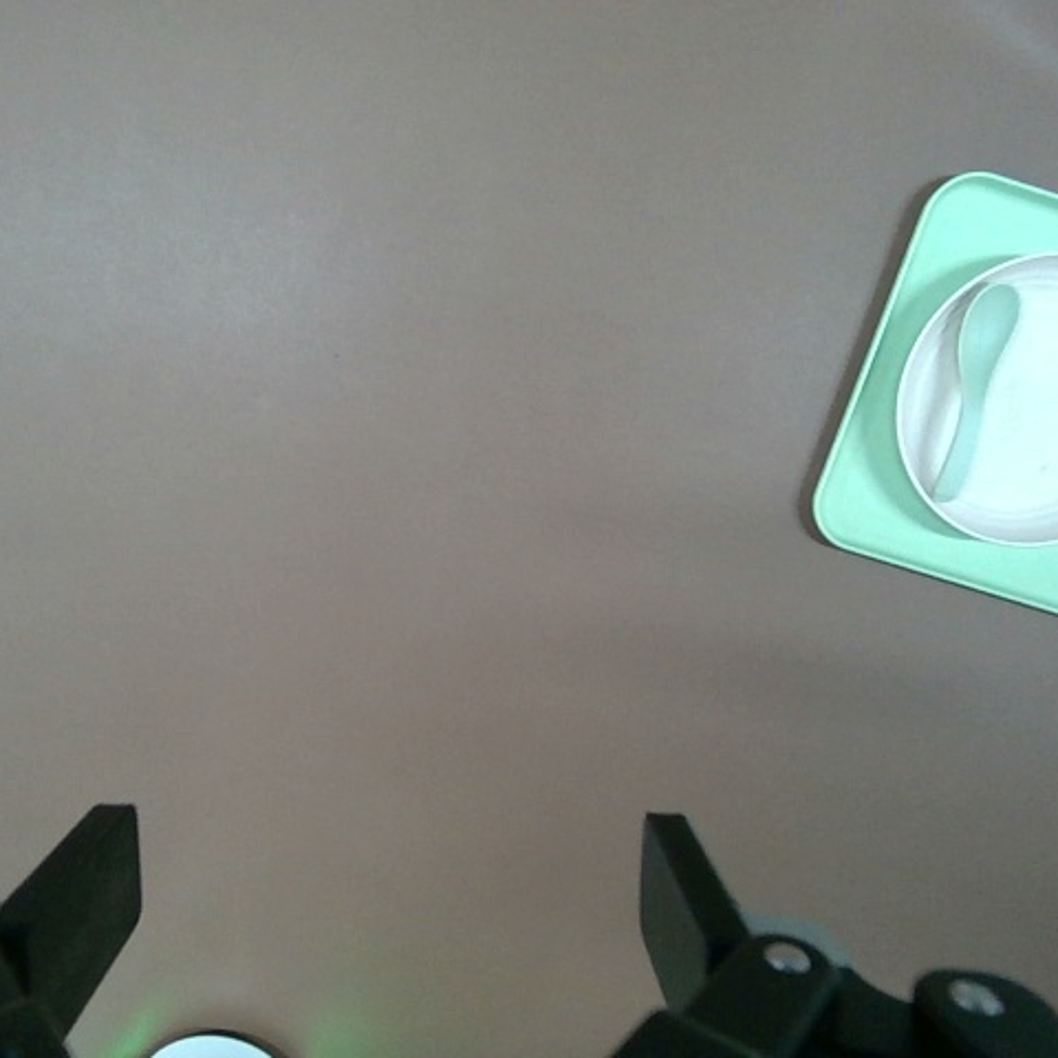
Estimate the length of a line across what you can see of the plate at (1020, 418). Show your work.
Real span ≈ 19.5 cm
Endpoints: (1020, 258), (1020, 543)
Apparent span = 543 - 258 = 285 px
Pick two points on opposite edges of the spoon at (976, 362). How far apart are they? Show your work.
Real span ≈ 14.9 cm
Endpoints: (933, 497), (1001, 285)
Apparent span = √((1001 - 933)² + (497 - 285)²) = 223 px
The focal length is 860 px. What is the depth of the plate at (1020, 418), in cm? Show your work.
Depth = focal length · real span / apparent span = 860 · 19.5 / 285 = 58.8 cm
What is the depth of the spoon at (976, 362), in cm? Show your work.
Depth = focal length · real span / apparent span = 860 · 14.9 / 223 = 57.5 cm
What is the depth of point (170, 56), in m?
0.576
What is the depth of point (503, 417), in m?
0.614
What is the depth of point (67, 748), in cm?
66.6
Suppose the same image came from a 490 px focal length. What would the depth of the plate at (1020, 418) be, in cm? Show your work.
Depth = focal length · real span / apparent span = 490 · 19.5 / 285 = 33.5 cm
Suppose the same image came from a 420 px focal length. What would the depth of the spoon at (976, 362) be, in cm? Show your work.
Depth = focal length · real span / apparent span = 420 · 14.9 / 223 = 28.1 cm
